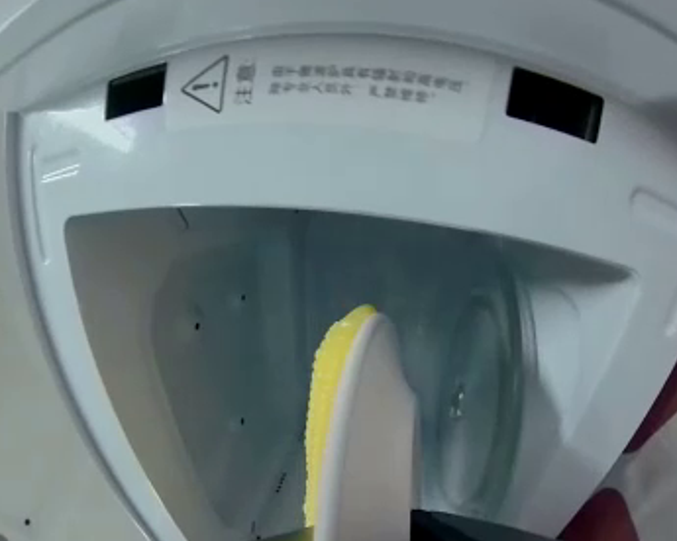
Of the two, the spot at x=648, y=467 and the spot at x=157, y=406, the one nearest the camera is the spot at x=648, y=467.
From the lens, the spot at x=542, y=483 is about 7.8 cm away.
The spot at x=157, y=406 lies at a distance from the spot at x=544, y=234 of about 18.1 cm.
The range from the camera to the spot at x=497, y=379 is 14.1 cm.
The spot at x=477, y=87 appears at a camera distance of 5.9 cm.
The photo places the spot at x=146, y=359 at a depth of 13.5 cm.
